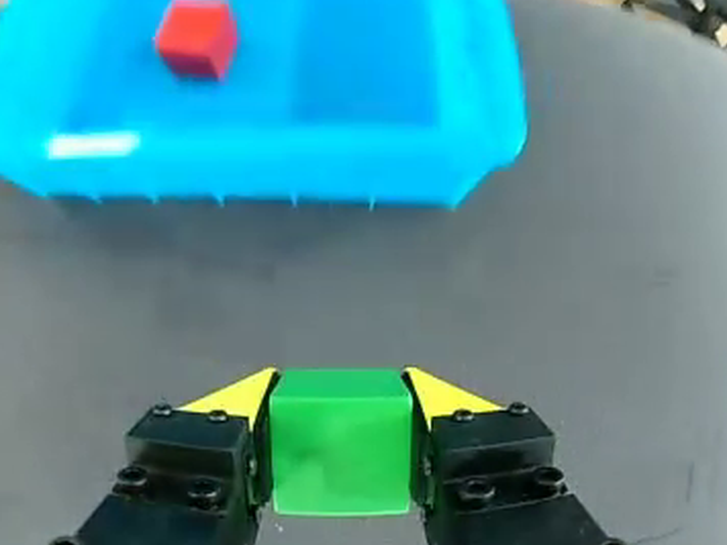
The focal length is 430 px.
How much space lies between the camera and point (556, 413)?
0.597 feet

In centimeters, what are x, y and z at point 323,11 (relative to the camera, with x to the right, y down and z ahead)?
(-2.2, -14.0, 20.2)

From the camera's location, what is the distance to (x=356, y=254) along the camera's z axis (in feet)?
0.617

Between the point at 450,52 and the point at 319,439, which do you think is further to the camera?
the point at 450,52

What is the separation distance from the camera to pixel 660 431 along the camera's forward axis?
18.2cm

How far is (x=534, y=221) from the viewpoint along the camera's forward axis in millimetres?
194

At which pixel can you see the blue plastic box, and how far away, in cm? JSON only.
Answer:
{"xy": [244, 168], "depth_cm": 14.1}

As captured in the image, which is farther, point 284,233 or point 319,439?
point 284,233

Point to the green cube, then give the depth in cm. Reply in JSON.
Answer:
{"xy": [340, 439], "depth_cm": 9.3}

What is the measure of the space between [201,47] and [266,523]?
0.712 feet

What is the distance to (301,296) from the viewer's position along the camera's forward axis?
0.605 ft

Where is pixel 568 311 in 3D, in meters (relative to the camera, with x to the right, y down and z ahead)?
(0.097, 0.021, 0.189)

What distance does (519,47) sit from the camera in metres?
0.208

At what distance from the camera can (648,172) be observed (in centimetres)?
20.2

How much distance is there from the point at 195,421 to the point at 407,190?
0.120 meters

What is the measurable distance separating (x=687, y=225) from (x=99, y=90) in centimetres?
34.5

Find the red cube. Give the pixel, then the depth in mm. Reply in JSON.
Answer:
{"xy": [197, 33], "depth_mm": 165}

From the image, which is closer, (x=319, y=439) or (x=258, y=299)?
(x=319, y=439)

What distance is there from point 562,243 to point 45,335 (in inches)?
10.25

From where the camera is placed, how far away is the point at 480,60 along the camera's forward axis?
0.431ft
